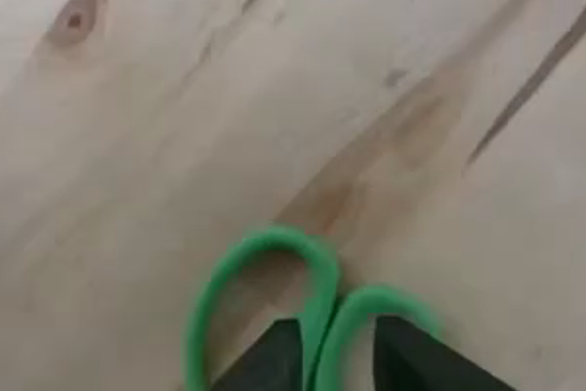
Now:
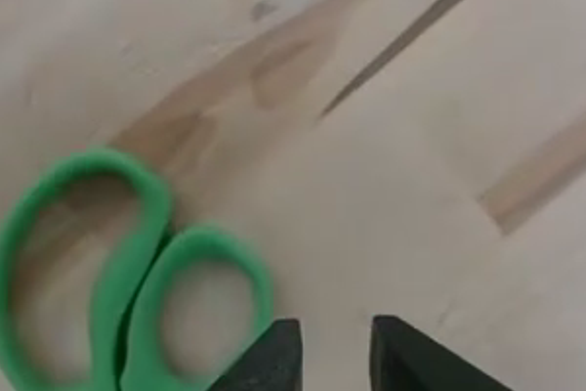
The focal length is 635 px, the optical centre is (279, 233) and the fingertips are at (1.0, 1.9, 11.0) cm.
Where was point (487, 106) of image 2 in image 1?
out of view
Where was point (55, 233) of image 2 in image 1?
[237, 308]
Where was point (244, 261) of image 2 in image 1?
[415, 313]
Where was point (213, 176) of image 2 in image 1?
[374, 237]
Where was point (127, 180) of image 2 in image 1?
[295, 253]
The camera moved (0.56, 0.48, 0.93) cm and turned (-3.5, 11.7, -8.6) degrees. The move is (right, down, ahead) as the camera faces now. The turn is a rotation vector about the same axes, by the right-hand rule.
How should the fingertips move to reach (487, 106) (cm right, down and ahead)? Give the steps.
Same point in image 1: out of view, so can't triangulate
Depth ~ 12.6 cm
Right of the camera = (x - centre x) * depth / focal length = (487 - 279) * 12.6 / 635 = 4.1 cm
Down from the camera = (y - centre y) * depth / focal length = (106 - 233) * 12.6 / 635 = -2.5 cm
From the fingertips = (right, down, depth) - fingertips = (4.1, -2.5, 12.6) - (1.0, 1.9, 11.0) = (3.1, -4.4, 1.6) cm
Between the fingers? no
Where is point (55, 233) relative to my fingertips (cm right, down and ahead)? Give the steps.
Same point in image 1: (237, 308)
Lens distortion: small
With the camera's turn undone = (237, 308) rotated by (3.5, -11.7, 8.6) degrees = (96, 254)
Disparity in x = 96 - 55 = 41 px
Pixels from centre = 96 - 279 = -183 px
Depth = (focal length * move right - pixels from centre * move ahead) / disparity = (635 * 0.56 - (-183) * 0.93) / 41 = (355.6 - (-170.19)) / 41 = 525.79 / 41 = 12.8 cm
Right of the camera = (x - centre x) * depth / focal length = (55 - 279) * 12.8 / 635 = -4.5 cm
Down from the camera = (y - centre y) * depth / focal length = (233 - 233) * 12.8 / 635 = 0.0 cm
From the fingertips = (right, down, depth) - fingertips = (-4.5, 0.0, 12.8) - (1.0, 1.9, 11.0) = (-5.5, -1.9, 1.8) cm
Between the fingers? no
